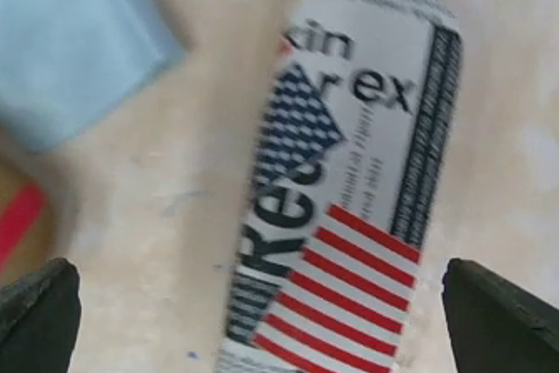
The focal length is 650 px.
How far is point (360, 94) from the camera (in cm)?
19.8
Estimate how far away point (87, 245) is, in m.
0.243
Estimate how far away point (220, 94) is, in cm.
23.7
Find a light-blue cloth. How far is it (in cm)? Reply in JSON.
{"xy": [14, 4], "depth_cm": 22.4}
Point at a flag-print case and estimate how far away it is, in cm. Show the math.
Location: (355, 129)
Edges: (249, 192), (425, 229)
Size in the image = √((425 - 249)² + (229 - 192)²) = 180 px
True size ≈ 5.8 cm
Distance from the camera = focal length · true size / size in the image = 650 · 5.8 / 180 = 20.9 cm
